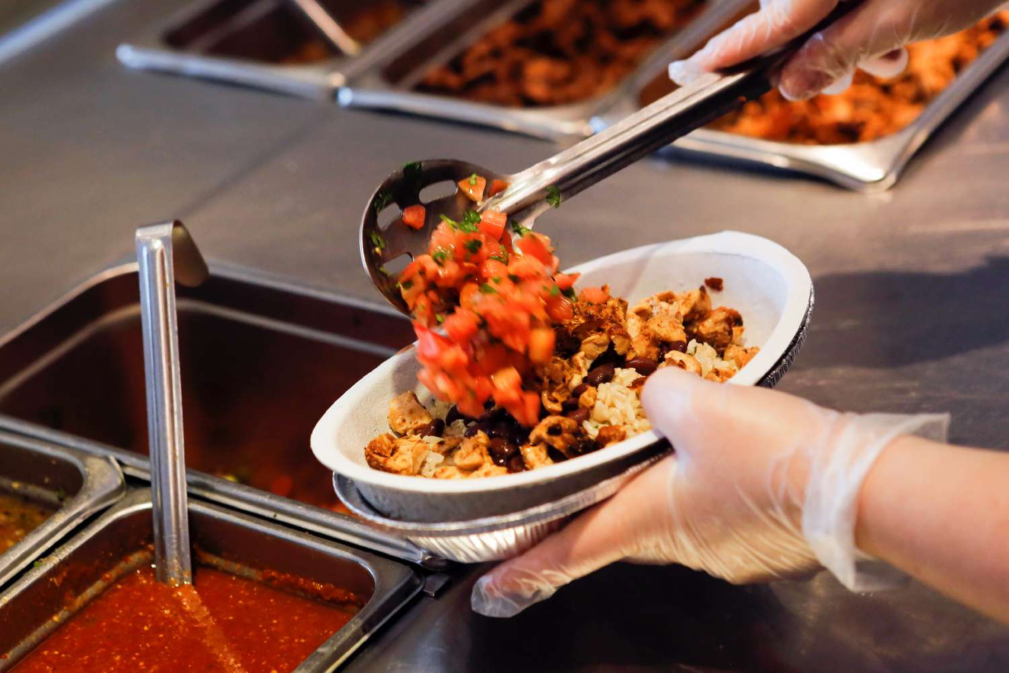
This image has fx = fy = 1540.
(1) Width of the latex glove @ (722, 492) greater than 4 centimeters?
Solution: yep
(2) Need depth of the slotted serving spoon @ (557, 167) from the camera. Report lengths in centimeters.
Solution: Close to 71.3 centimeters.
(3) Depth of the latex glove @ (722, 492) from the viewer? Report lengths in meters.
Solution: I'd say 0.598 meters.
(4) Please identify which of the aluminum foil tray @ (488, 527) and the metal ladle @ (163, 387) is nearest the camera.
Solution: The aluminum foil tray, I think.
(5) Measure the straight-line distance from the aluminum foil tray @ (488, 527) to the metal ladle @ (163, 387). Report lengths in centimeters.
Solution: Just about 19.7 centimeters.
